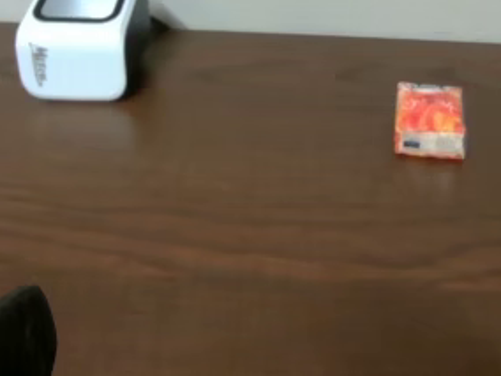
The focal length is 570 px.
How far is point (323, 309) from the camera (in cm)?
30.2
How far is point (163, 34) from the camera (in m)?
0.61
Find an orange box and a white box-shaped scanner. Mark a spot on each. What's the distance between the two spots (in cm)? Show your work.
Orange box: at (431, 112), depth: about 43.4 cm
White box-shaped scanner: at (85, 23), depth: about 45.5 cm
Offset across the image: about 28.1 cm
Depth offset = 45.5 - 43.4 = 2.1 cm
Straight-line distance = sqrt(offset across the image^2 + depth offset^2) = sqrt(28.1^2 + 2.1^2) = 28.2 cm
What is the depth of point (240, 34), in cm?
61.3
